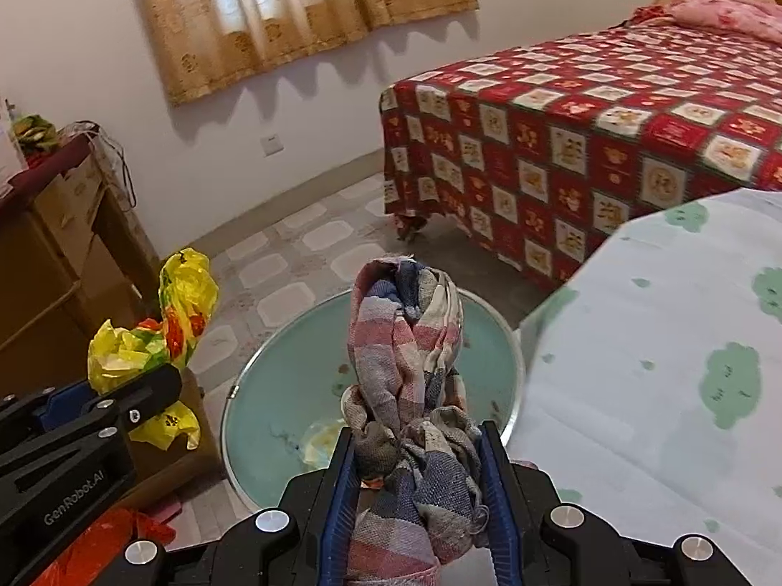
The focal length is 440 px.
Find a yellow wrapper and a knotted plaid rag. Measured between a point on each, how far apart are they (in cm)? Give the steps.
Yellow wrapper: at (122, 356), depth ~ 16.0 cm
Knotted plaid rag: at (404, 411), depth ~ 11.1 cm
Offset in the image plane ~ 12.3 cm
Depth offset = 16.0 - 11.1 = 4.9 cm
Straight-line distance = sqrt(offset in the image plane**2 + depth offset**2) = sqrt(12.3**2 + 4.9**2) = 13.2 cm
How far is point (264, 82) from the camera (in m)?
1.60
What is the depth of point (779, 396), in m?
0.20
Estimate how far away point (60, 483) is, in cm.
8.4
